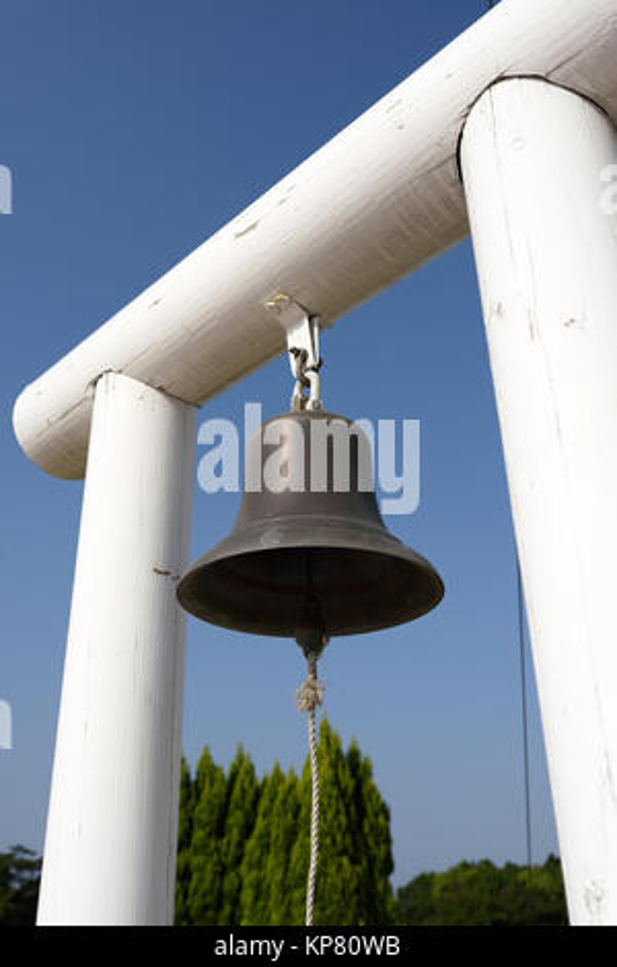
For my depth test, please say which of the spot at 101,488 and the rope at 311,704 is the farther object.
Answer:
The spot at 101,488.
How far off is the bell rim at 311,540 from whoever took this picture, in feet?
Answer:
5.8 ft.
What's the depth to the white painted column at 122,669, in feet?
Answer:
6.5 ft.
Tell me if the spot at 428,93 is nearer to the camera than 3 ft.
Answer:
No.
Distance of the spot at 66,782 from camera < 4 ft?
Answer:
No.
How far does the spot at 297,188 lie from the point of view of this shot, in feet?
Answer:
6.3 ft.
